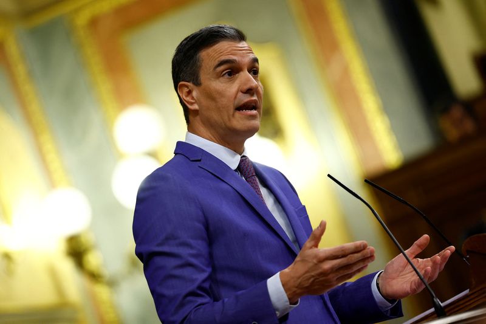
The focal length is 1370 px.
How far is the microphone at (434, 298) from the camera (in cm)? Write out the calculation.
Edge pixels: (329, 173), (442, 317)
Actual size across the view ~ 41.3 cm
Size in pixels = sqrt((442 - 329)**2 + (317 - 173)**2) = 183 px
Depth = focal length * actual size / size in pixels = 1370 * 41.3 / 183 = 309.2 cm
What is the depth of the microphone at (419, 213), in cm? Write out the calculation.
Edge pixels: (365, 178), (469, 262)
Actual size across the view ~ 35.0 cm
Size in pixels = sqrt((469 - 365)**2 + (262 - 178)**2) = 134 px
Depth = focal length * actual size / size in pixels = 1370 * 35.0 / 134 = 357.8 cm
